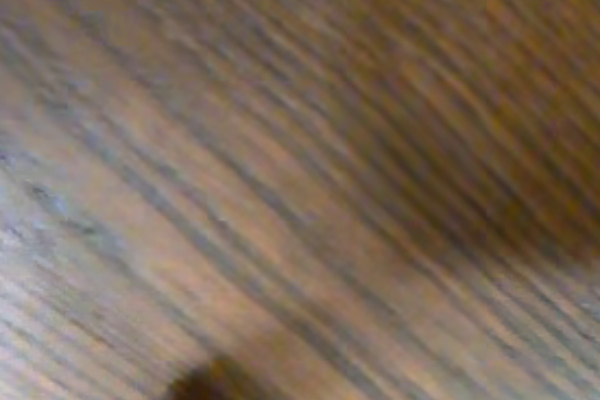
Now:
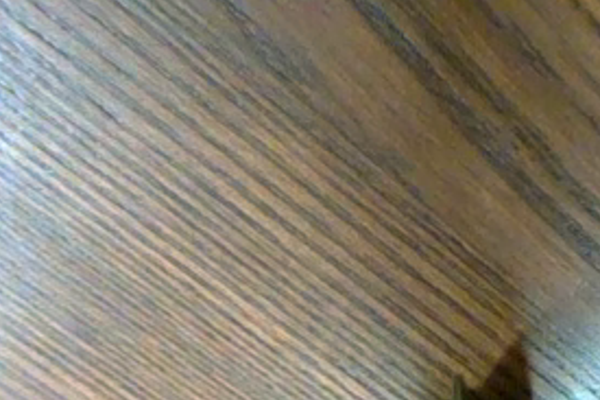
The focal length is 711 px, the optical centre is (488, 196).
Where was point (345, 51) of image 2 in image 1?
[309, 380]
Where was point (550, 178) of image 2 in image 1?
out of view
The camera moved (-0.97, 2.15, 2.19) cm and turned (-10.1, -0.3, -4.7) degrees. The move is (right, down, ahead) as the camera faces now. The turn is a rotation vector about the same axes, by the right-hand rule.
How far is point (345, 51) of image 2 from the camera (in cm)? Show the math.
Match in image 1: (309, 380)
Lens distortion: small
Corrected for the turn = (309, 380) rotated by (10.1, 0.3, 4.7) degrees = (309, 236)
Parallax in y = 236 - 51 = 185 px
Pixels from centre = 236 - 196 = 40 px
Depth = (focal length · move down - pixels from centre · move ahead) / parallax = (711 · 2.15 - 40 · 2.19) / 185 = (1528.65 - 87.6) / 185 = 1441.05 / 185 = 7.8 cm
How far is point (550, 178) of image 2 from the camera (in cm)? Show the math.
Match in image 1: out of view, so can't triangulate
Depth by eye ≈ 8.2 cm
